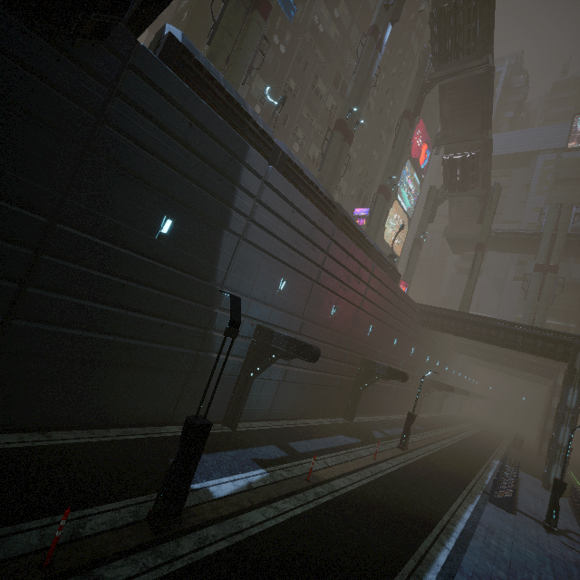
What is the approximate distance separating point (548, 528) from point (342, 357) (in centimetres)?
1315

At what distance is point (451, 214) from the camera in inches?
1649

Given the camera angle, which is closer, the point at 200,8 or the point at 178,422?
the point at 178,422

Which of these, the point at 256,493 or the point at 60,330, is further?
the point at 256,493

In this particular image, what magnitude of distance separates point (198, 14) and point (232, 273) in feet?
79.3

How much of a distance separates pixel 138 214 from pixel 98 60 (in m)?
4.18

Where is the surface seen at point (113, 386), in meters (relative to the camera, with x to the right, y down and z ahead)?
(-6.08, 3.33, 10.01)

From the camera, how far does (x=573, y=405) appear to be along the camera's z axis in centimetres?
2262

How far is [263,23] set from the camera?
53.9 feet

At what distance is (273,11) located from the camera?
23.0 meters

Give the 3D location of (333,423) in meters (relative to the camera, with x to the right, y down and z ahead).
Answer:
(2.98, 9.25, 20.06)

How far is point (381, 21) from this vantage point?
965 inches

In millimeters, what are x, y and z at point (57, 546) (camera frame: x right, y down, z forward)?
(-4440, 4890, 5539)

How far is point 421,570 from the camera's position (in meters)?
8.36

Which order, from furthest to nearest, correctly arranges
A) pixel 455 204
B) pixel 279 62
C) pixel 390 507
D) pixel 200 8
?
pixel 455 204 → pixel 279 62 → pixel 200 8 → pixel 390 507

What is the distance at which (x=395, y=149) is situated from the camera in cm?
3050

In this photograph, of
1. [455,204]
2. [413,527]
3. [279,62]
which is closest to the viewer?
[413,527]

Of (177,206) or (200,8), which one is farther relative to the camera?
(200,8)

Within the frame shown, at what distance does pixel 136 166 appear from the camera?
9164 mm

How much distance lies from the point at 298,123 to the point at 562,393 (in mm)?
33893

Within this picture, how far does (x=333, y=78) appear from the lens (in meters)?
31.5

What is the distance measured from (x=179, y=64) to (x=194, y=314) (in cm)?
891

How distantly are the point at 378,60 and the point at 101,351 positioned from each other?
99.7ft
